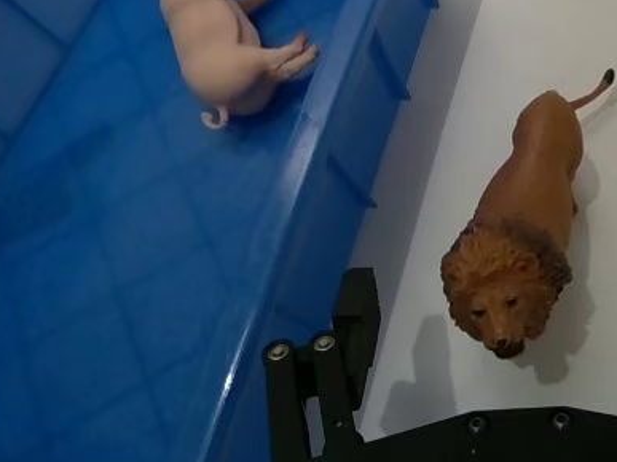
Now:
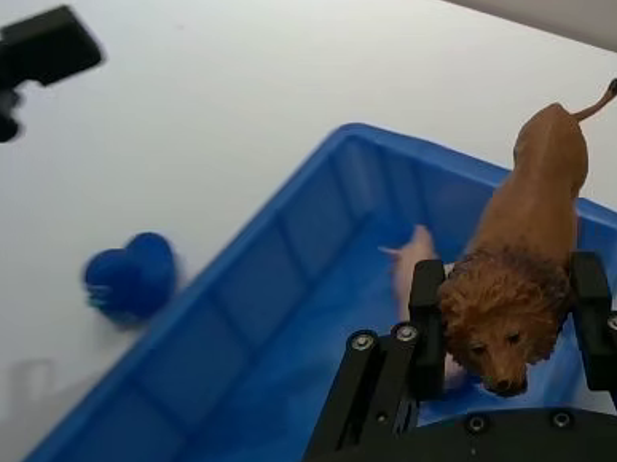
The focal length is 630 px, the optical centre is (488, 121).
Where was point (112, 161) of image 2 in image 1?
out of view
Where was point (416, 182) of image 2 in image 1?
out of view
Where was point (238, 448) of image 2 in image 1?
[11, 243]
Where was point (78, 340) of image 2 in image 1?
out of view
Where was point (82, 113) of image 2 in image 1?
out of view
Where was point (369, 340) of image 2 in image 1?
on the gripper
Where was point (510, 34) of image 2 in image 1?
out of view
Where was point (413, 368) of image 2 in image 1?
on the gripper
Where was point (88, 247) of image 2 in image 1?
out of view
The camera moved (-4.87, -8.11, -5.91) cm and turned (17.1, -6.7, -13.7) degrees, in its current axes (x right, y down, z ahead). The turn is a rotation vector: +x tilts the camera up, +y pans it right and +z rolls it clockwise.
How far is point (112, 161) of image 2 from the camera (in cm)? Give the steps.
Same point in image 1: out of view, so can't triangulate
Estimated depth ≈ 45.1 cm
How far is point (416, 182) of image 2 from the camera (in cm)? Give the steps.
Same point in image 1: out of view, so can't triangulate
Estimated depth ≈ 35.2 cm
